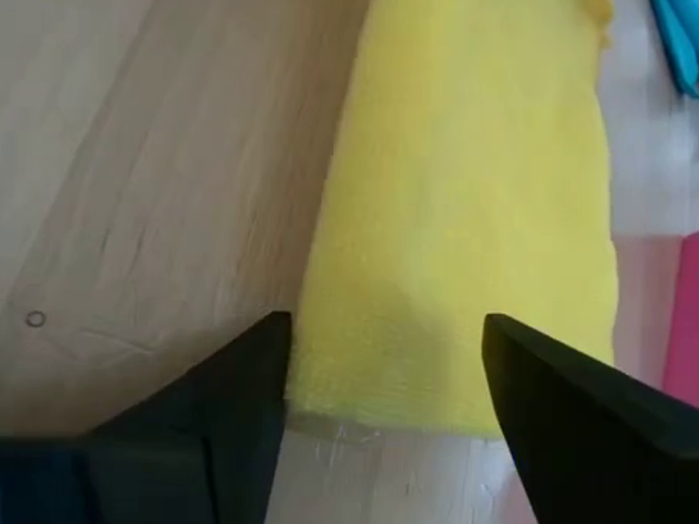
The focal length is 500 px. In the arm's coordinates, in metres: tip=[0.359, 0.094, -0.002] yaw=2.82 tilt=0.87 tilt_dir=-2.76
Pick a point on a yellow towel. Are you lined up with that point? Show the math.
Yellow towel: at (463, 235)
Spot straight below the gripper: (387, 341)
Error right in the picture ~ 0.026 m
Error up in the picture ~ 0.028 m
Picture right, in the arm's axes = (cos(yaw), sin(yaw)) = (cos(2.82), sin(2.82)) = (-0.949, 0.316)
Picture up, in the arm's axes = (-sin(yaw), cos(yaw)) = (-0.316, -0.949)
Move = error right * picture right + error up * picture up = 0.026 * (-0.949, 0.316) + 0.028 * (-0.316, -0.949) = (-0.034, -0.018) m
Target = tip + move = (0.359, 0.094) + (-0.034, -0.018) = (0.325, 0.076) m
Length of the move = sqrt((-0.034)**2 + (-0.018)**2) = 0.038 m
Lined up (within 0.02 m)? 0.038 >= 0.02, so no
